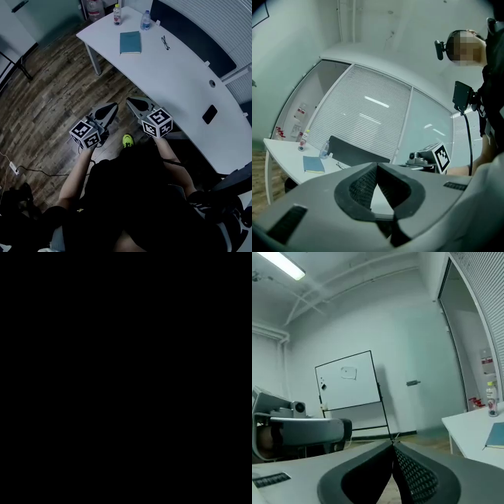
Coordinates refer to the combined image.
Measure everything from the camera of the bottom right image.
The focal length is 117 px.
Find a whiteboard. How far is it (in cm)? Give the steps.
Pixel: (348, 381)
Endpoints: (342, 358), (351, 407)
Apparent size = √((351 - 342)² + (407 - 358)²) = 50 px
Physical size ≈ 86.8 cm
Depth = focal length × physical size / apparent size = 117 × 86.8 / 50 = 203.1 cm
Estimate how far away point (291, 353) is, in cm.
248.2
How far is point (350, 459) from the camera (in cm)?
6.8
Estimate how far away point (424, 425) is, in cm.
186.8
